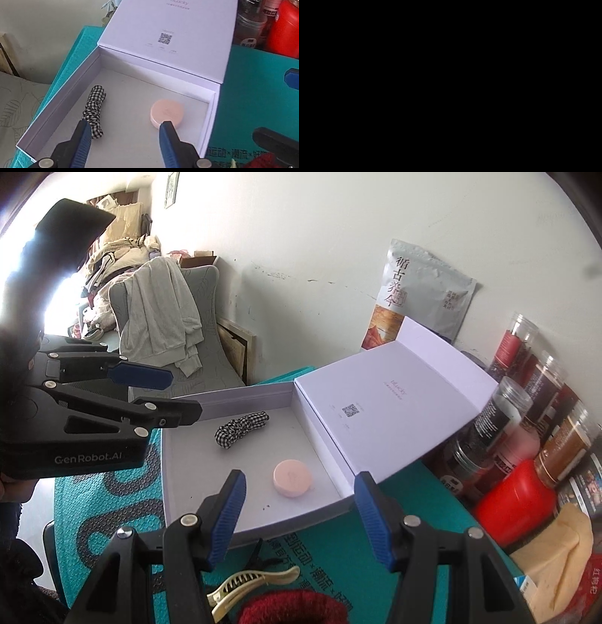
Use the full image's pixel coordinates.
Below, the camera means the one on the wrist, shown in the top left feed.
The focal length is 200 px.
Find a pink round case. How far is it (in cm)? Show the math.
Position in the image: (166, 112)
Edge pixels: (149, 114), (184, 112)
Size in the image = √((184 − 149)² + (114 − 112)²) = 35 px
Real size ≈ 5.4 cm
Distance = focal length × real size ÷ size in the image = 200 × 5.4 ÷ 35 = 30.9 cm
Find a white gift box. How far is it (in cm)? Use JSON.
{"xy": [60, 101], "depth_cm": 30.4}
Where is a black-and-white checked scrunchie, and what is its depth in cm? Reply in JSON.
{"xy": [94, 111], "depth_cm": 29.7}
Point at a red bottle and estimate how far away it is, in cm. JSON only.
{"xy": [291, 30], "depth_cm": 30.6}
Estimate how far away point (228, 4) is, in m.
0.336
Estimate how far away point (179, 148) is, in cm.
9.1
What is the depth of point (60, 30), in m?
0.669
